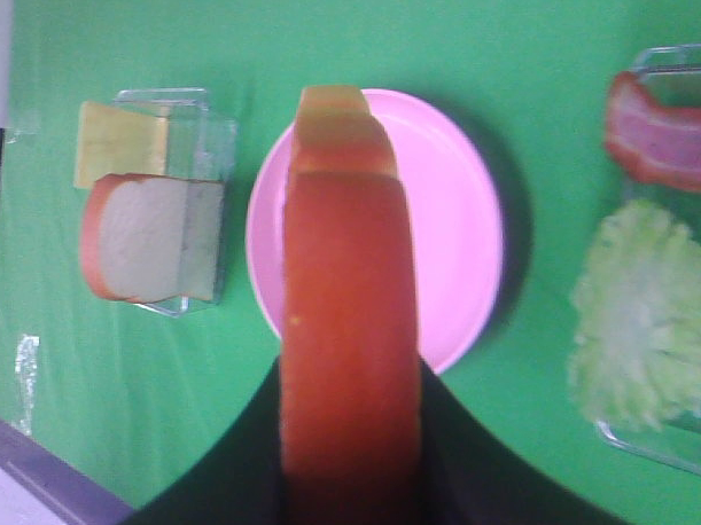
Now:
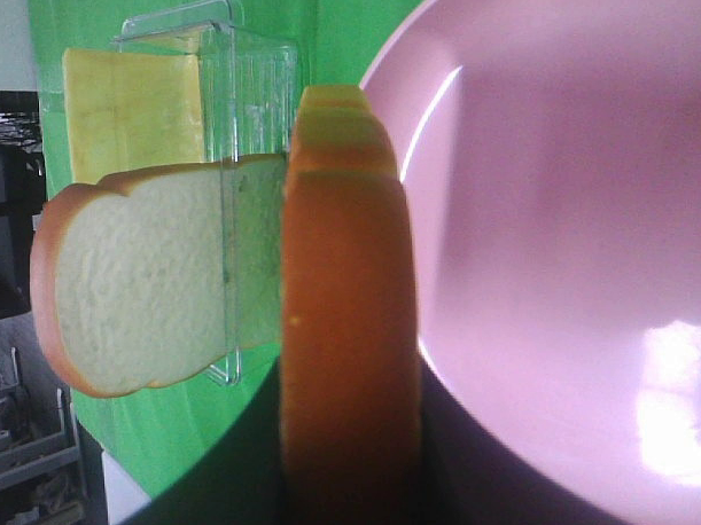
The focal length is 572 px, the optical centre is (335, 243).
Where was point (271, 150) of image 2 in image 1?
[215, 179]
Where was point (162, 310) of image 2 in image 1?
[147, 254]
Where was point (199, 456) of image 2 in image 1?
[120, 407]
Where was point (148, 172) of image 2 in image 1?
[151, 175]
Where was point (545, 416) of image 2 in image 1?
hidden
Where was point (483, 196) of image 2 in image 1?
hidden
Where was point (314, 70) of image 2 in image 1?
[248, 135]
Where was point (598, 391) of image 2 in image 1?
hidden
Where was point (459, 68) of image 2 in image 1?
hidden
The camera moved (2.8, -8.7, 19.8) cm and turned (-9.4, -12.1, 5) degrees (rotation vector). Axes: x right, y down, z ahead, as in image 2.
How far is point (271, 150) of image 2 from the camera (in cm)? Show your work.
In image 1: (215, 179)
Lens distortion: small
With the camera's turn undone = (215, 179) rotated by (9.4, 12.1, -5) degrees = (327, 89)
Parallax in y = 89 - 150 = -61 px
Pixels from centre = 89 - 243 = -154 px
Depth = (focal length * move down - pixels from centre * move ahead) / parallax = (572 * (-8.7) - (-154) * 19.8) / (-61) = (-4976.4 - (-3049.2)) / (-61) = -1927.2 / (-61) = 31.6 cm
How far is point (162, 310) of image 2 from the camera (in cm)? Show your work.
In image 1: (147, 254)
Lens distortion: small
With the camera's turn undone = (147, 254) rotated by (9.4, 12.1, -5) degrees = (271, 172)
Parallax in y = 172 - 310 = -138 px
Pixels from centre = 172 - 243 = -71 px
Depth = (focal length * move down - pixels from centre * move ahead) / parallax = (572 * (-8.7) - (-71) * 19.8) / (-138) = (-4976.4 - (-1405.8)) / (-138) = -3570.6 / (-138) = 25.9 cm
